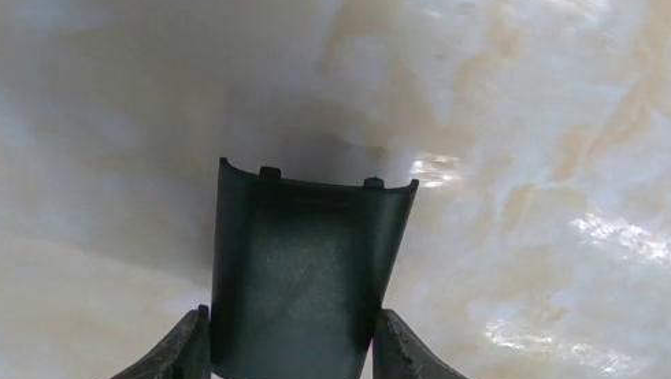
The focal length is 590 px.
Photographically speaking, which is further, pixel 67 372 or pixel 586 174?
pixel 67 372

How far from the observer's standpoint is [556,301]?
0.535 feet

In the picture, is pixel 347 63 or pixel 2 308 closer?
pixel 347 63

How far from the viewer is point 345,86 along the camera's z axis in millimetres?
121

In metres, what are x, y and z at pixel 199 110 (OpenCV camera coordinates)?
(-0.029, -0.016, 0.124)

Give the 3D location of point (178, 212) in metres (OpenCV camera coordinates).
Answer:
(-0.038, 0.006, 0.142)

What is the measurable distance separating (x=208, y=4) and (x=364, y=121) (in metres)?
0.04

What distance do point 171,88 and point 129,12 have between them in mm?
17

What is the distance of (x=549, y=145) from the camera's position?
5.14 inches

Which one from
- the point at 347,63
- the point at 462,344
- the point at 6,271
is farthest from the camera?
the point at 462,344

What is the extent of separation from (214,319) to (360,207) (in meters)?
0.05

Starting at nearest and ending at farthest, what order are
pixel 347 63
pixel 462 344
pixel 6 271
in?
pixel 347 63 → pixel 6 271 → pixel 462 344

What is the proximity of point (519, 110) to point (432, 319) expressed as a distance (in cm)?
6.9

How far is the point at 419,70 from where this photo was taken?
119 millimetres

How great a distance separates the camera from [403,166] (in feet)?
0.44

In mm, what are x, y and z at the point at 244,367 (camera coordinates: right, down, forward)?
(-22, 43, 140)

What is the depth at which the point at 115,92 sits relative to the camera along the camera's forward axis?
12.2 centimetres

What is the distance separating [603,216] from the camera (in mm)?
143

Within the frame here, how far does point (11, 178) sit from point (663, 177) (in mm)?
149

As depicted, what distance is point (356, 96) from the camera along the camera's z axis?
0.12 m

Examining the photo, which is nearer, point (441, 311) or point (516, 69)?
point (516, 69)

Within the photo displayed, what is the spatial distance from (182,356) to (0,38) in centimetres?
7.1

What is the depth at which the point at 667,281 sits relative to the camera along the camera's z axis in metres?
0.16
